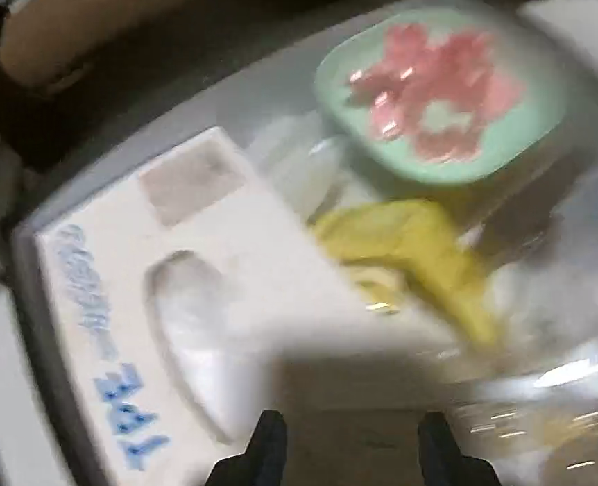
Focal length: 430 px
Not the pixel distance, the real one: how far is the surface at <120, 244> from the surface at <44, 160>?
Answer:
About 69.6 cm
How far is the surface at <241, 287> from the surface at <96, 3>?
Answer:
About 65.1 cm
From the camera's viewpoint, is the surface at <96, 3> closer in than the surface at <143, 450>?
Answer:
No
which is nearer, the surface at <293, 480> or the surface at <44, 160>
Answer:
The surface at <293, 480>
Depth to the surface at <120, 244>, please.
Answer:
About 21.2 cm
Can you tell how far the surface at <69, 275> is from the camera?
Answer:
About 20.3 cm
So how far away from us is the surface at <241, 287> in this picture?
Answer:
About 18.6 cm
